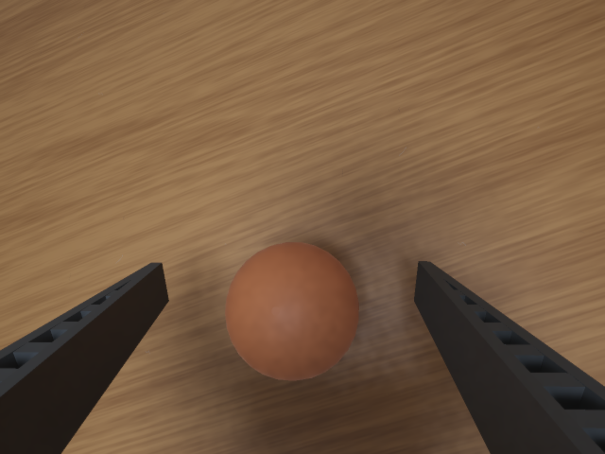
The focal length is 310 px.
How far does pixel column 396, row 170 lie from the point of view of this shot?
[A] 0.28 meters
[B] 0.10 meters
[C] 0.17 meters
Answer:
C
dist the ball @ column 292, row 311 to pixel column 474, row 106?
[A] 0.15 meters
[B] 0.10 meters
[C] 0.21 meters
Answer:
A
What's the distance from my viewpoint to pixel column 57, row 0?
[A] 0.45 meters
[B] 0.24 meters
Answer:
B
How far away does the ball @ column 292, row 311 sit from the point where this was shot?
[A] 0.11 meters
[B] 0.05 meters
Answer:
A
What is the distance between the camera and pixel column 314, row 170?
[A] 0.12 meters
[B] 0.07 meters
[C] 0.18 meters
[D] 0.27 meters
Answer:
C
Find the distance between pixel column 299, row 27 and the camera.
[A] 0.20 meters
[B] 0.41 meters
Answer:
A
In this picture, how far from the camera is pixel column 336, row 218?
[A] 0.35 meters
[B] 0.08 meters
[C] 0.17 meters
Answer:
C
